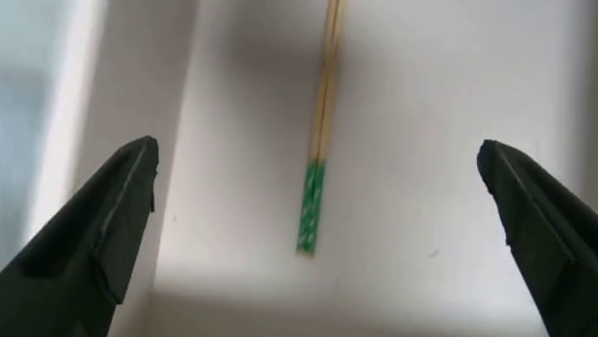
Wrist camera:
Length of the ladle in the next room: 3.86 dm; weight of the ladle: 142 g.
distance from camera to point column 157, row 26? 259 millimeters
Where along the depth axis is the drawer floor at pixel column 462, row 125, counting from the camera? 323 millimeters
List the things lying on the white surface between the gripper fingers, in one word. chopsticks
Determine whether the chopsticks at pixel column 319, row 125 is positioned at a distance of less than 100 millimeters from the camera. No
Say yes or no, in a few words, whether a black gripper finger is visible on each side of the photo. yes, on both sides
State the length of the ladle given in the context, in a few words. 3.86 dm
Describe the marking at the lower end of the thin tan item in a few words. solid green section
